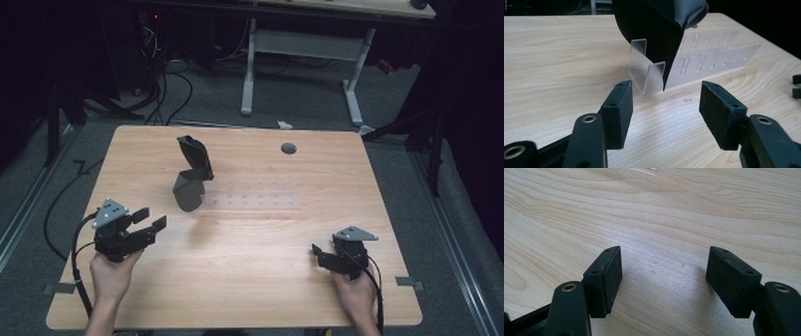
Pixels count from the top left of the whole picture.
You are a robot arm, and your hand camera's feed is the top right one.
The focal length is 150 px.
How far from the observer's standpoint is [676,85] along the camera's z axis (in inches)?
14.22

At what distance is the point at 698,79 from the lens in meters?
0.395

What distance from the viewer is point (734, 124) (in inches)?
2.92

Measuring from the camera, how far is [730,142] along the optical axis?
78mm
